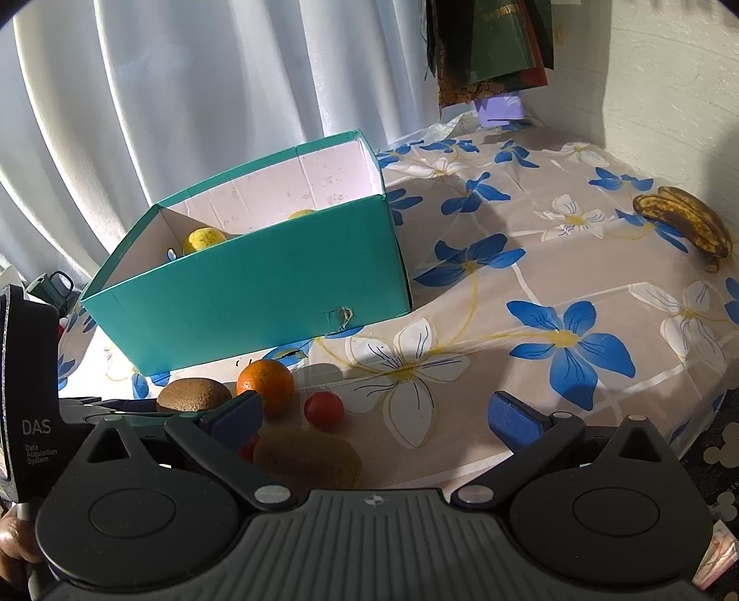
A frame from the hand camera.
If I drew a straight line from the surface at x=544, y=444 to the surface at x=193, y=538, how long would it be? Best guess: 7.6 cm.
Compare the depth of the surface at x=586, y=436 and the surface at x=145, y=231; which is closer to the camera? The surface at x=586, y=436 sits closer.
Work out how far the surface at x=193, y=538 is from the camera's viewpoint. That's 4.0 cm.
